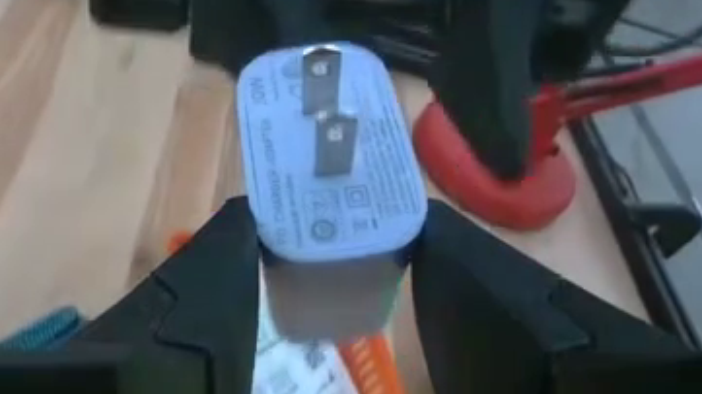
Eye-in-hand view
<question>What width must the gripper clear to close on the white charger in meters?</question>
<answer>0.027 meters</answer>
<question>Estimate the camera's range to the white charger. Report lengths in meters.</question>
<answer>0.102 meters</answer>
